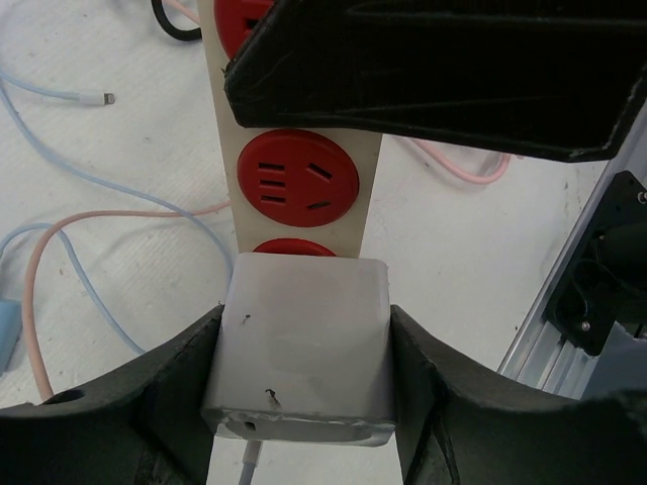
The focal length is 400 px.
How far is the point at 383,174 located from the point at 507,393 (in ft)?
0.91

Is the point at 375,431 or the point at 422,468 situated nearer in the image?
the point at 422,468

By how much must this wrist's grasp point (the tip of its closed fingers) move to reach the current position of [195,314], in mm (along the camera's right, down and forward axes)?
(-82, 22, 116)

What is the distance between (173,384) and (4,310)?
187 mm

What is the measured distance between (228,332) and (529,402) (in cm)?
8.6

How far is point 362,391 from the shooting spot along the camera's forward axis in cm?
11.2

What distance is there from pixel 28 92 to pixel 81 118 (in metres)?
0.03

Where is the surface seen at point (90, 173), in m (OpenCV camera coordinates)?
(-0.156, -0.047, 0.254)

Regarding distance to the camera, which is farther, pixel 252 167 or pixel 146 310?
pixel 146 310

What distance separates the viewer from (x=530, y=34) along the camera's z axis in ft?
0.22

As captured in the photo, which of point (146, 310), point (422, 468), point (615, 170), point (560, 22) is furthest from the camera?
point (615, 170)

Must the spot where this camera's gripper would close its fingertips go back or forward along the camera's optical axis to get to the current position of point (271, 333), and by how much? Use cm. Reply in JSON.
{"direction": "back", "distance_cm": 2.7}

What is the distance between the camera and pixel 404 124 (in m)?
0.08

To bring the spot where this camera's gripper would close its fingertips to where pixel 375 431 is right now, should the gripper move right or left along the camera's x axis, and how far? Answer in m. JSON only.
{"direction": "right", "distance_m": 0.021}

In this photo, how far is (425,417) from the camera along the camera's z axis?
0.09 metres

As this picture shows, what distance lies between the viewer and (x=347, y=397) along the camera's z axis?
0.362 ft

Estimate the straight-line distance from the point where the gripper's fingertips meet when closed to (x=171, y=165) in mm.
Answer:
180

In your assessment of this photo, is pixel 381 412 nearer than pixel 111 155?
Yes

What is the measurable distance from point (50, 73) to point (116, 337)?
177 millimetres

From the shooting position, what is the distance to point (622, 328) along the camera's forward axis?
399mm

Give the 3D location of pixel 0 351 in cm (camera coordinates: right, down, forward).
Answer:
(-17.8, 5.7, 21.0)

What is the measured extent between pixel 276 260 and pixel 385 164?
0.717 ft

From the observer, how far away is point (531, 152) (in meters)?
0.08

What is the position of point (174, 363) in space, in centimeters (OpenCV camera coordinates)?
(-3.6, 2.7, 9.1)

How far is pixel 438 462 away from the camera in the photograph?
0.252 feet

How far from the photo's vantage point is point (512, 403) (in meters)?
0.06

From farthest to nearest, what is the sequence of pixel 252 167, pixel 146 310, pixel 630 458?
pixel 146 310 → pixel 252 167 → pixel 630 458
